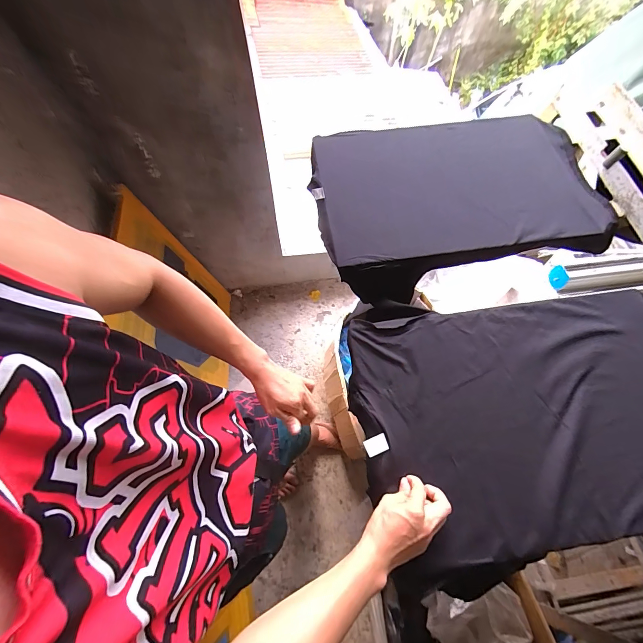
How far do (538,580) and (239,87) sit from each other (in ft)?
5.448

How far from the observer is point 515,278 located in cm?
137.0

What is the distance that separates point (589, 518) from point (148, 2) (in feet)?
3.794

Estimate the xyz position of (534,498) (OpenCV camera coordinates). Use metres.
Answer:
(0.338, 0.280, 0.503)

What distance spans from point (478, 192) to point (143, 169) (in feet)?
3.001

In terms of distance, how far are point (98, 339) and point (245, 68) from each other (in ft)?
2.589

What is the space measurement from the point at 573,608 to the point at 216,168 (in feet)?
5.794

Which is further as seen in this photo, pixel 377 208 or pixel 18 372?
pixel 377 208

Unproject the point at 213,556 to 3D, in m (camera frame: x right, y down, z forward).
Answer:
(-0.117, 0.256, 0.345)

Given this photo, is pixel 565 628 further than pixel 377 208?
Yes

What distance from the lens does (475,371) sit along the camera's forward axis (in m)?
0.587

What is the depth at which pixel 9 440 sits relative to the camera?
0.563 ft

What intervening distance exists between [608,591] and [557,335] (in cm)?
106.4

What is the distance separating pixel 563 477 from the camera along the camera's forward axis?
20.23 inches

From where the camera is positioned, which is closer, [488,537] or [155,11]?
[488,537]

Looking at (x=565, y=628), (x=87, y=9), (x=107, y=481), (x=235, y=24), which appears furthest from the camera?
(x=565, y=628)

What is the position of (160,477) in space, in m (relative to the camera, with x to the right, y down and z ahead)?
(-0.150, 0.146, 0.296)

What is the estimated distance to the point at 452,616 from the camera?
0.863m

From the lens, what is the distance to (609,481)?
51.0 centimetres

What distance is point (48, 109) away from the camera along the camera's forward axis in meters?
0.729

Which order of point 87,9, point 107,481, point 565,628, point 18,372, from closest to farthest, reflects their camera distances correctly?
point 18,372
point 107,481
point 87,9
point 565,628

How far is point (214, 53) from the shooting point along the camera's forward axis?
0.687m

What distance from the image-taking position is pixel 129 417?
26.0 cm
